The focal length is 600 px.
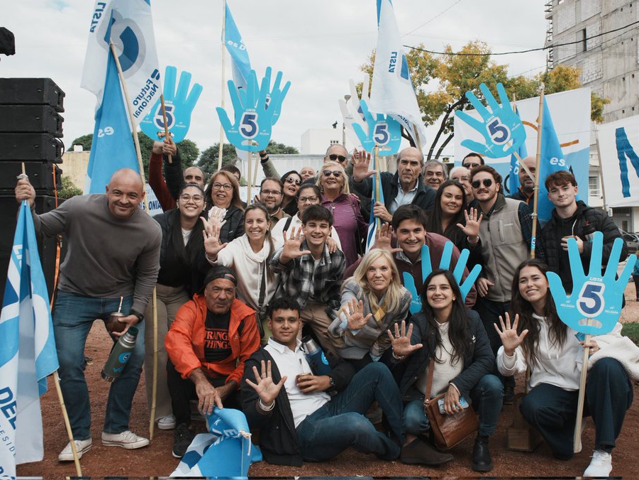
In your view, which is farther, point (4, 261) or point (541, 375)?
point (4, 261)

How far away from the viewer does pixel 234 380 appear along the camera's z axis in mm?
4121

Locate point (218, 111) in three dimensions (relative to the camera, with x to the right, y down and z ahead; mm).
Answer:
(-964, -1231, 5874)

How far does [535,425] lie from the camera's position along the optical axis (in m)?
3.68

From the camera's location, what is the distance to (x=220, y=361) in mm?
4237

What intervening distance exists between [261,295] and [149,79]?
196 cm

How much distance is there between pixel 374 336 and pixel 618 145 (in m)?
5.76

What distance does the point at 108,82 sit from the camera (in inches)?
183

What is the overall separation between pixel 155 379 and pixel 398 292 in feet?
6.23

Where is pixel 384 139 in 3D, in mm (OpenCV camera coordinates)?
(644, -989, 5921)

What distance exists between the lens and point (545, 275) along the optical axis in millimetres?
3914

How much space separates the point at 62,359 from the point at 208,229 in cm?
125

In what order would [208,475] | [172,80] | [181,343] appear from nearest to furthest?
1. [208,475]
2. [181,343]
3. [172,80]

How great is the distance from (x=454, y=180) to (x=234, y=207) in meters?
1.83

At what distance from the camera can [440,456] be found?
3.71 metres

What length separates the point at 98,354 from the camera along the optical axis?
24.6 ft

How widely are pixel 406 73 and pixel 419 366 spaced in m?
3.14

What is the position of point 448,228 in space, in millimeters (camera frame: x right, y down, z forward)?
(1041, -89, 4813)

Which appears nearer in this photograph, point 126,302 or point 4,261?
point 126,302

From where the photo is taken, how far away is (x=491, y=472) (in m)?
3.60

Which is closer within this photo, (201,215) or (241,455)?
(241,455)

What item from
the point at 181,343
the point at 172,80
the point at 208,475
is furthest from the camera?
the point at 172,80

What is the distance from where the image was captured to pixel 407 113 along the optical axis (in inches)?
229
